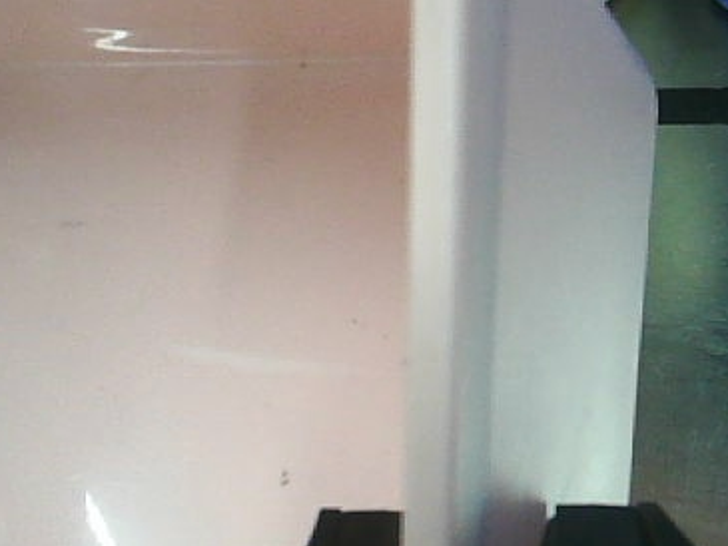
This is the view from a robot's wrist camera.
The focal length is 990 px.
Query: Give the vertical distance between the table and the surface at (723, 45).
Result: 0.0 cm
